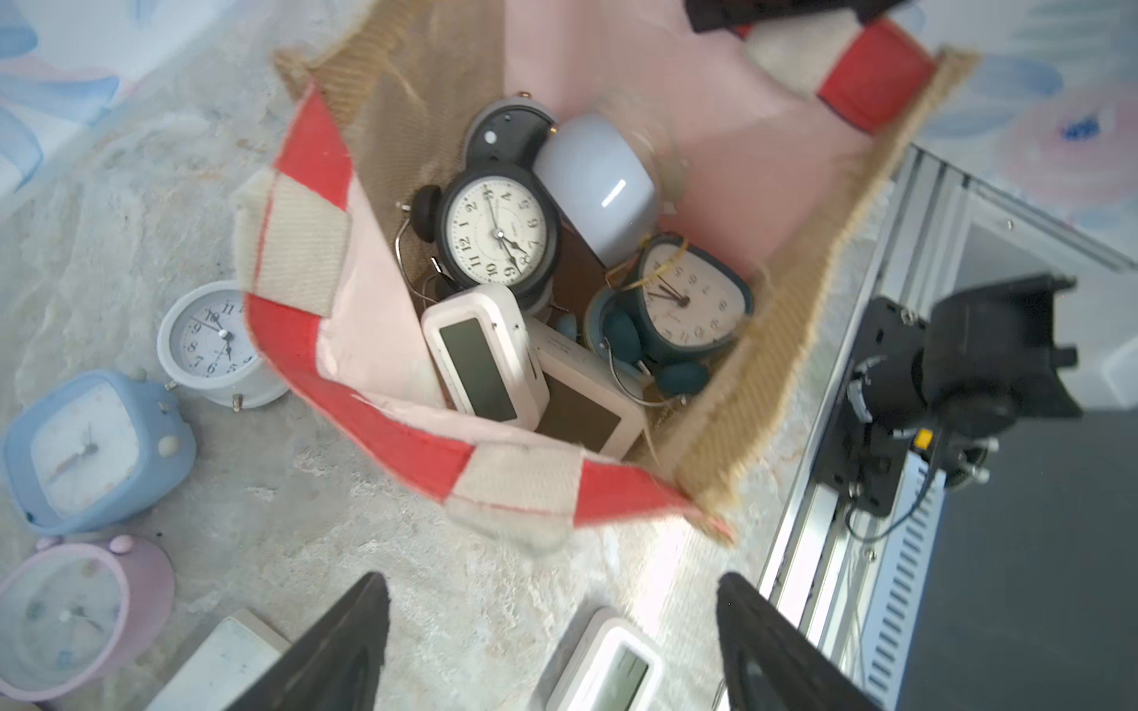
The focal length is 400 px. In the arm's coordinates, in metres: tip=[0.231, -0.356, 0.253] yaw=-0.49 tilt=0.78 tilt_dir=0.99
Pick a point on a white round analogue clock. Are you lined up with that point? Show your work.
White round analogue clock: pixel (211, 359)
Where the gripper would land if lowered straight down: (536, 522)
Error right in the picture ≈ -0.240 m
Error up in the picture ≈ 0.109 m
Picture right, in the arm's axes = (cos(yaw), sin(yaw)) = (cos(-0.49), sin(-0.49)) = (0.882, -0.471)
Picture up, in the arm's axes = (-sin(yaw), cos(yaw)) = (0.471, 0.882)
Move = error right × picture right + error up × picture up = -0.240 × (0.882, -0.471) + 0.109 × (0.471, 0.882) = (-0.160, 0.209) m
Goal = tip + move = (0.231, -0.356) + (-0.160, 0.209) = (0.071, -0.147) m
Distance to move = √((-0.160)² + 0.209²) = 0.263 m
Lined up (within 0.02 m)? 0.263 ≥ 0.02, so no
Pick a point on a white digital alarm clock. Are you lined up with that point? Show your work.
White digital alarm clock: pixel (476, 334)
Where the gripper would land if lowered straight down: (536, 522)
Error right in the picture ≈ -0.040 m
Error up in the picture ≈ 0.102 m
Picture right, in the arm's axes = (cos(yaw), sin(yaw)) = (cos(-0.49), sin(-0.49)) = (0.882, -0.471)
Picture up, in the arm's axes = (-sin(yaw), cos(yaw)) = (0.471, 0.882)
Move = error right × picture right + error up × picture up = -0.040 × (0.882, -0.471) + 0.102 × (0.471, 0.882) = (0.013, 0.109) m
Goal = tip + move = (0.231, -0.356) + (0.013, 0.109) = (0.244, -0.247) m
Distance to move = √(0.013² + 0.109²) = 0.110 m
Lined up (within 0.02 m)? 0.110 ≥ 0.02, so no
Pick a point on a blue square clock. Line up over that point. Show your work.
Blue square clock: pixel (101, 448)
Where the gripper would land if lowered straight down: (536, 522)
Error right in the picture ≈ -0.301 m
Error up in the picture ≈ 0.050 m
Picture right, in the arm's axes = (cos(yaw), sin(yaw)) = (cos(-0.49), sin(-0.49)) = (0.882, -0.471)
Picture up, in the arm's axes = (-sin(yaw), cos(yaw)) = (0.471, 0.882)
Move = error right × picture right + error up × picture up = -0.301 × (0.882, -0.471) + 0.050 × (0.471, 0.882) = (-0.242, 0.186) m
Goal = tip + move = (0.231, -0.356) + (-0.242, 0.186) = (-0.011, -0.170) m
Distance to move = √((-0.242)² + 0.186²) = 0.305 m
Already lined up (within 0.02 m)? 0.305 ≥ 0.02, so no
